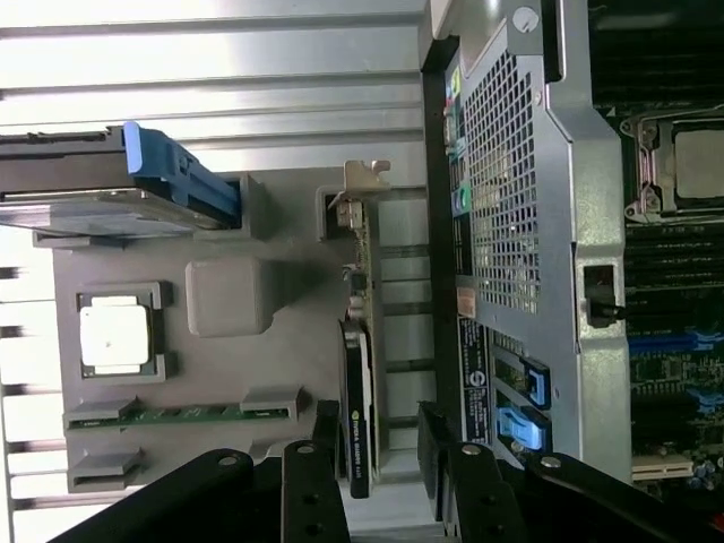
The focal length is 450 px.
What's the camera-distance offset of the point at (636, 143) beyond the point at (358, 379)? Reply in plain English. -> Depth difference is 62mm.
What's the camera-distance offset of the point at (251, 49) beyond the gpu at (356, 395)? Reply in plain English. -> Depth difference is 75mm.
Camera distance of the point at (419, 100)? Reply in plain English. -> The camera is 307mm from the point at (419, 100).
How far from the camera would you say the point at (669, 65) is? Reply in plain English. -> 289mm, roughly.
Please determine how far apart the point at (419, 100) and the gpu at (356, 395) are. Reply in plain English. -> Estimated: 204mm.
